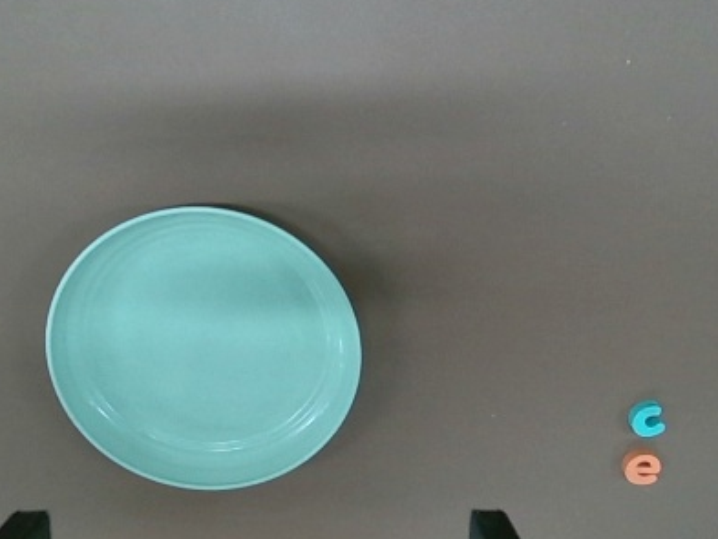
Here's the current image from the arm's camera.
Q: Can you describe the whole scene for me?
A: A round, glossy turquoise plate sits on the left side of a plain grayish-brown surface. Near the lower right are two small letters, a blue c above an orange e. Two dark gripper tips poke in at the bottom edge.
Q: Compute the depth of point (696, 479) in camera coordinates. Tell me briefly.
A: About 532mm from the camera.
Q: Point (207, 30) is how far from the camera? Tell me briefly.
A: Approximately 399mm.
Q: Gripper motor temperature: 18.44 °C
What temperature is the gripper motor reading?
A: 18.44 °C
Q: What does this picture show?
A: It shows a round turquoise plate and two small colorful letters on a plain grayish-brown surface.
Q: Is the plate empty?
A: Yes, it's empty.
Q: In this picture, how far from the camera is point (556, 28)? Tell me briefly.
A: Around 414mm.
